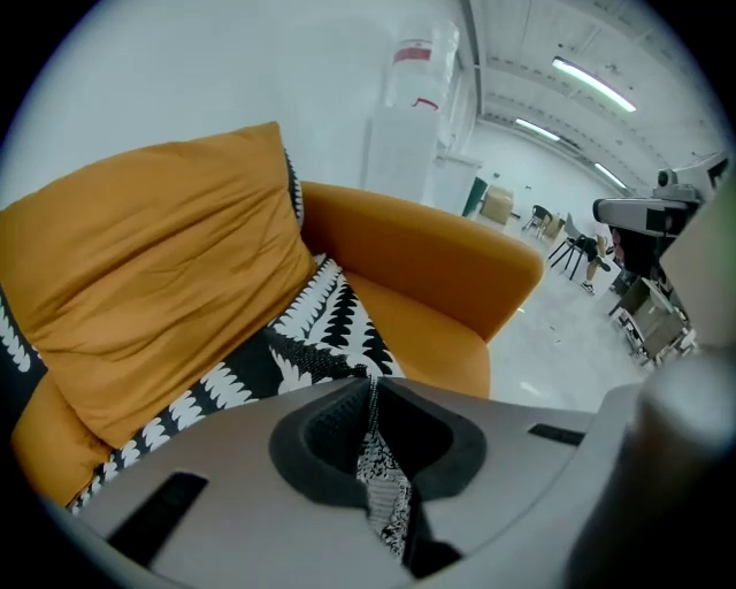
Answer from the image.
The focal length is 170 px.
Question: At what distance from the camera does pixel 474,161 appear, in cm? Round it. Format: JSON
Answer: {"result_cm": 114}

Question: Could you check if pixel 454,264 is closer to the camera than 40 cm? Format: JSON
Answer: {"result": true}

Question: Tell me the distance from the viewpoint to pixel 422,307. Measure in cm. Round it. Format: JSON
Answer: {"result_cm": 37}

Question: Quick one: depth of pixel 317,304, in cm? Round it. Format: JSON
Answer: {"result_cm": 29}

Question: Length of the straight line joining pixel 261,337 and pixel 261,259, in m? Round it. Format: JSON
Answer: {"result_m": 0.12}

